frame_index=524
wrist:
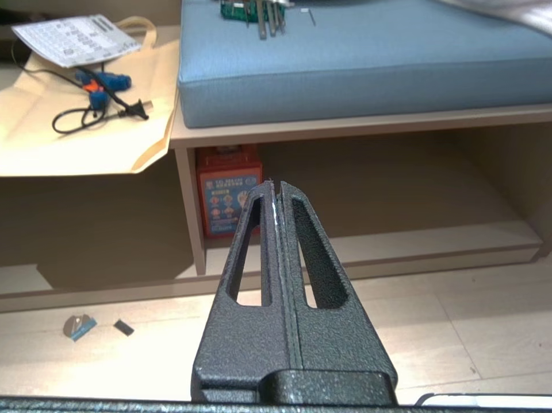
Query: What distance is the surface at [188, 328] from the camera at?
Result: 0.788 meters
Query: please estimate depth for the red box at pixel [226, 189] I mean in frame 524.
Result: 0.794 meters
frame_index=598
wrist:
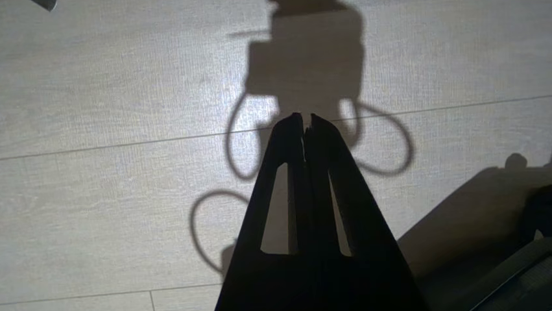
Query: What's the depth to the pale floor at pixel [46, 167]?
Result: 0.518 meters
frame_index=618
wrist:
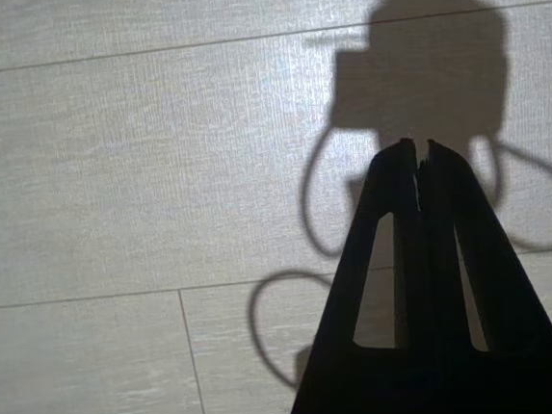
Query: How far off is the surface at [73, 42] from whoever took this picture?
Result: 0.507 meters
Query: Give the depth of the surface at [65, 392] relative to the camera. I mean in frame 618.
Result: 0.590 meters
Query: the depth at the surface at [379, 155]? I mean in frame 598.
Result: 0.514 meters
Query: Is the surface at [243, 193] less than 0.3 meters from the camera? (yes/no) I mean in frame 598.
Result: no
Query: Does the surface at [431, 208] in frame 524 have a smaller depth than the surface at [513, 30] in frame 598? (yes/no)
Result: no
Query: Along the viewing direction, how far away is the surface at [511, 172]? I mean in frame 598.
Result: 0.519 meters
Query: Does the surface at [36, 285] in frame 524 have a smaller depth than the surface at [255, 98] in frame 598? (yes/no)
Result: no
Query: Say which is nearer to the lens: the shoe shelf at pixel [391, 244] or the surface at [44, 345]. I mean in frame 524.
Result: the surface at [44, 345]
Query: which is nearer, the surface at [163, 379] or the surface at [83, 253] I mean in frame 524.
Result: the surface at [163, 379]
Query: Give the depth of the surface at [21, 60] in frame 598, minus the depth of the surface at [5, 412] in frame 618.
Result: -0.116 meters
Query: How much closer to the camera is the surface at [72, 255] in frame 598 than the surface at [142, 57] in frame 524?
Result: 0.222 meters
